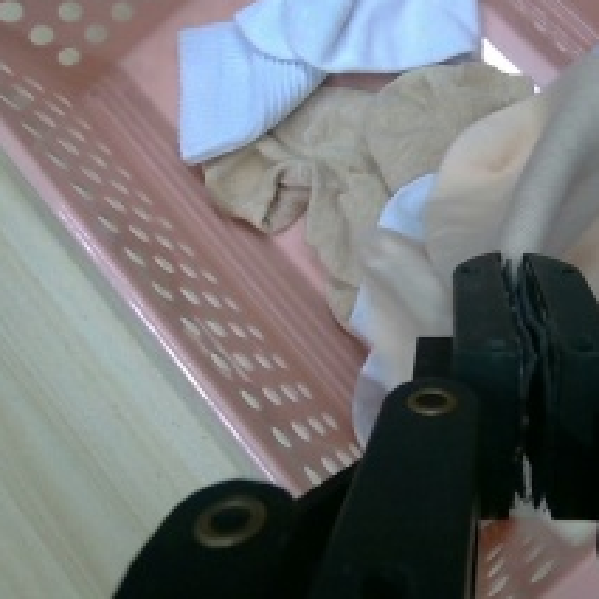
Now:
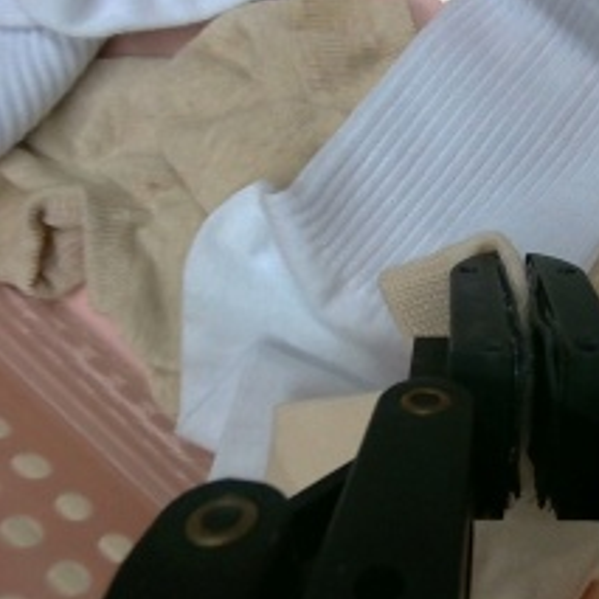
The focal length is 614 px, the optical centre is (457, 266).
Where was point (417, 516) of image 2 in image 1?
on the gripper
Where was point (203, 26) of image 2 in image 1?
[397, 76]
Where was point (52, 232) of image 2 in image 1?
[281, 189]
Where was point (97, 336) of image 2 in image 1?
[292, 262]
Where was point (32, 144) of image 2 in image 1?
[274, 133]
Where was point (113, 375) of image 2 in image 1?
[300, 289]
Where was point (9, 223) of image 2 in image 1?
[249, 180]
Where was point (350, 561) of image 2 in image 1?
on the gripper
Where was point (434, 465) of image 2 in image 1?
on the gripper
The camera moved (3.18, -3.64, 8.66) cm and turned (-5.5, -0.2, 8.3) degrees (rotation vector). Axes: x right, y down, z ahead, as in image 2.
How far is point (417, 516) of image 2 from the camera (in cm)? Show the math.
Same point in image 1: it moves with the camera, so can't triangulate
Depth ~ 5.5 cm
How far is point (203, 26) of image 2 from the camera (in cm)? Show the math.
Same point in image 1: (397, 76)
Lens distortion: small
Corrected for the turn = (397, 76) rotated by (5.5, 0.2, -8.3) degrees = (365, 21)
Disparity in x = 365 - 203 = 162 px
Pixels from centre = 365 - 457 = -92 px
Depth = (focal length * move right - pixels from centre * move ahead) / disparity = (614 * 3.18 - (-92) * 8.66) / 162 = (1952.52 - (-796.72)) / 162 = 2749.24 / 162 = 17.0 cm
